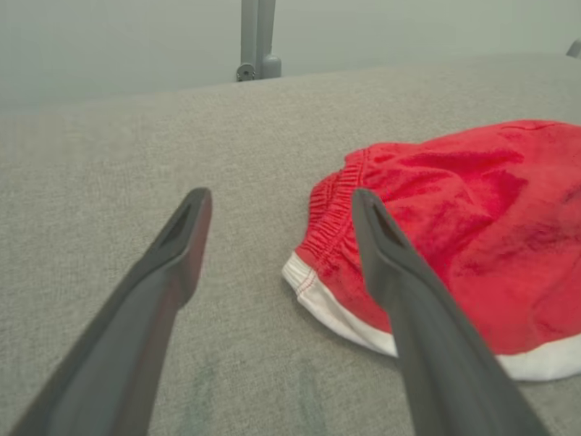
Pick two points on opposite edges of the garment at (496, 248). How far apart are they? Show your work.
Real span ~ 14.9 cm
Endpoints: (477, 128), (518, 379)
Apparent span = sqrt((518 - 477)**2 + (379 - 128)**2) = 254 px
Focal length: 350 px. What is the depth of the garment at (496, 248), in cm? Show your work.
Depth = focal length * real span / apparent span = 350 * 14.9 / 254 = 20.5 cm
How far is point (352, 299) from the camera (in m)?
0.171
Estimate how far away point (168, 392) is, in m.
0.162
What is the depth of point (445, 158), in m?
0.214
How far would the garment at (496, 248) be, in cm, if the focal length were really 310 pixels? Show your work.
Depth = focal length * real span / apparent span = 310 * 14.9 / 254 = 18.2 cm
